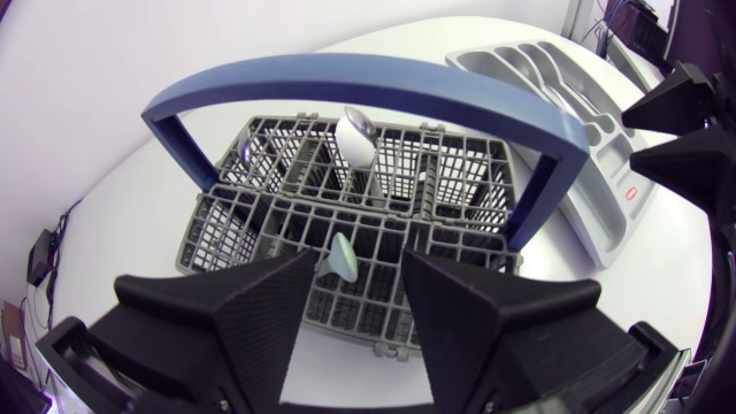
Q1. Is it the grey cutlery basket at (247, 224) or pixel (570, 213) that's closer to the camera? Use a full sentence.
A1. Between the grey cutlery basket at (247, 224) and pixel (570, 213), the one more in the foreground is the grey cutlery basket at (247, 224).

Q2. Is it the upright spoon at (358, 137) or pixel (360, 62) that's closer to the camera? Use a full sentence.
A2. Between the upright spoon at (358, 137) and pixel (360, 62), the one more in the foreground is pixel (360, 62).

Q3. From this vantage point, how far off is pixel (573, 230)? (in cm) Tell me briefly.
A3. The distance between the lens and pixel (573, 230) is 23.4 centimeters.

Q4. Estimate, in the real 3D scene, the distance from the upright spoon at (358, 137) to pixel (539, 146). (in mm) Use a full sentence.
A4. The real-world distance between the upright spoon at (358, 137) and pixel (539, 146) is approximately 113 millimeters.

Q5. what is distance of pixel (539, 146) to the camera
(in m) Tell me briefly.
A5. The camera is separated from pixel (539, 146) by 0.063 meters.

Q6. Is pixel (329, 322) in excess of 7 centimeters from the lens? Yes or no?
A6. yes

